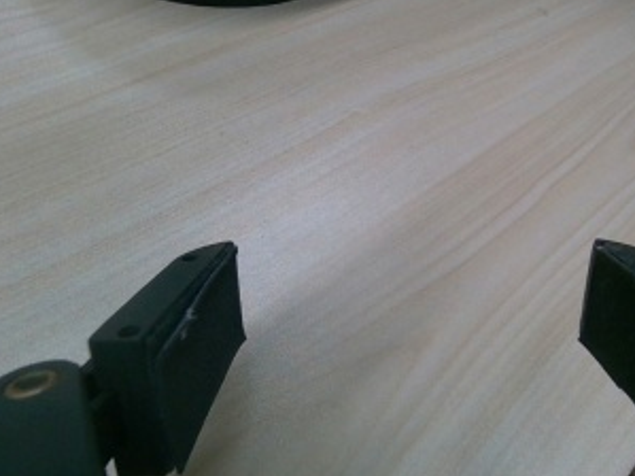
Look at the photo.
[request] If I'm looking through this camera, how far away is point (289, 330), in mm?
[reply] about 132 mm
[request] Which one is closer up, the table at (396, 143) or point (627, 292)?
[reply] point (627, 292)
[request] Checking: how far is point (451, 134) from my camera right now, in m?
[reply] about 0.173 m
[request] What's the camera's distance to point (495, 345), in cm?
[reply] about 14.1 cm
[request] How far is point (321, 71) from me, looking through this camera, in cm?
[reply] about 17.3 cm
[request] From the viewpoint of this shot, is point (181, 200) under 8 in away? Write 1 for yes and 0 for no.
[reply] 1
